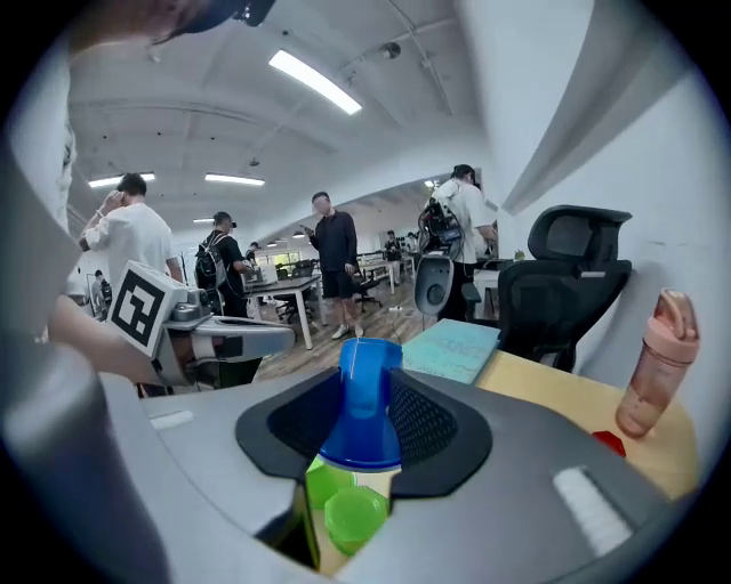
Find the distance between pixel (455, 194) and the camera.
1.0 meters.
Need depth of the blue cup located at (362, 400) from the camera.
0.1 meters.
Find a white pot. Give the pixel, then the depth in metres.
This photo doesn't show any white pot.
